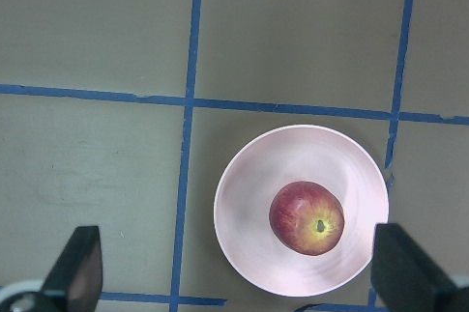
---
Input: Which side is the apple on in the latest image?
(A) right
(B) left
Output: (A)
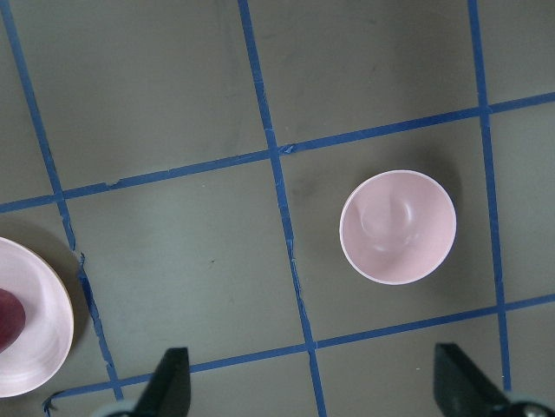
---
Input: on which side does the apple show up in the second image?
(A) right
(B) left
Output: (B)
